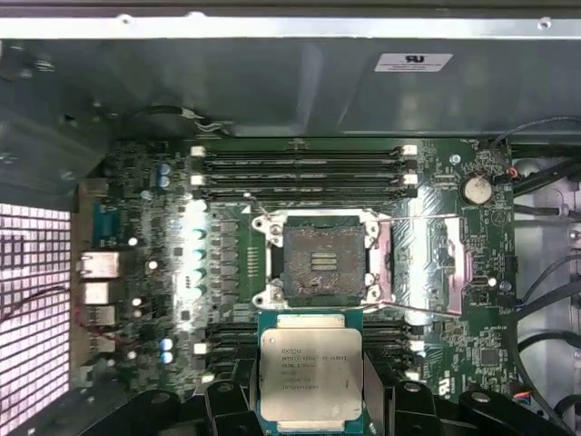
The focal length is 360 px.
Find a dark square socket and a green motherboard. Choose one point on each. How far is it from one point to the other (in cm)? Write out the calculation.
Dark square socket: pixel (320, 263), depth ~ 26.0 cm
Green motherboard: pixel (454, 301), depth ~ 26.1 cm
Gap across the image ~ 10.2 cm
Depth gap = 26.1 - 26.0 = 0.1 cm
Straight-line distance = sqrt(gap across the image**2 + depth gap**2) = sqrt(10.2**2 + 0.1**2) = 10.2 cm
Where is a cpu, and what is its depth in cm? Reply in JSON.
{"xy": [310, 368], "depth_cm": 15.0}
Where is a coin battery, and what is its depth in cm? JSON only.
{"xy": [474, 190], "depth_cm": 26.1}
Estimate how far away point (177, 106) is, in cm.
21.3
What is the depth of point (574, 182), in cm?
28.5
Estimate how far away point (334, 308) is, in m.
0.261
